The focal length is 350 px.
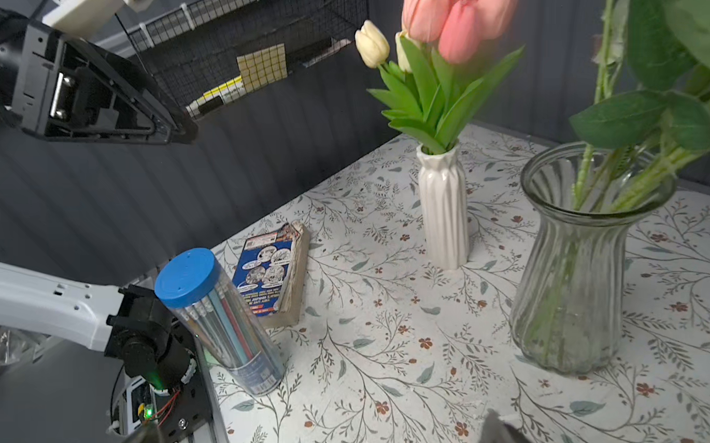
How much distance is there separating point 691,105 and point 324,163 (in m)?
0.713

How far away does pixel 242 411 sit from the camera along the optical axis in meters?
0.437

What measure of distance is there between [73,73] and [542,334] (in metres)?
0.445

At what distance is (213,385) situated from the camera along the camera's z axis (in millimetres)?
479

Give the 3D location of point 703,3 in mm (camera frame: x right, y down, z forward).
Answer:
(136, -79, 153)

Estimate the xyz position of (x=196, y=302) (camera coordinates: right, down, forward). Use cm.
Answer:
(-15.4, 7.3, 32.1)

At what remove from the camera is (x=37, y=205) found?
57.5 centimetres

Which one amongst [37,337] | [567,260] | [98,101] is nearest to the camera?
[98,101]

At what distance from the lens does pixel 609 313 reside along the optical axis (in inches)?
12.78

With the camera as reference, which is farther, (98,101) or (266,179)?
(266,179)

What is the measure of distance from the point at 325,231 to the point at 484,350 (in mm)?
352

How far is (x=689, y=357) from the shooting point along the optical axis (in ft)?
1.221

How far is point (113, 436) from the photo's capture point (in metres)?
0.450

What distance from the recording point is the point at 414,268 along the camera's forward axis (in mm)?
548

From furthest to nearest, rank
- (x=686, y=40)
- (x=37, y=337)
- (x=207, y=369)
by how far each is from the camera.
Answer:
(x=37, y=337) → (x=207, y=369) → (x=686, y=40)

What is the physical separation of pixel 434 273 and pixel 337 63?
1.557 ft

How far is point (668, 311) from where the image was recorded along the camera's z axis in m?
0.411

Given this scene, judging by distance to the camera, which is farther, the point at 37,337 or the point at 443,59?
the point at 37,337

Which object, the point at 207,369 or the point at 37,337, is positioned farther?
the point at 37,337

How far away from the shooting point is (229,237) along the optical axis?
789 millimetres

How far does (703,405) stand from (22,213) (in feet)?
3.113

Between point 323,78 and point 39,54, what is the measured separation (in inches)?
23.15

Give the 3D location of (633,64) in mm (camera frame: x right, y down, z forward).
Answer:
(127, -66, 174)
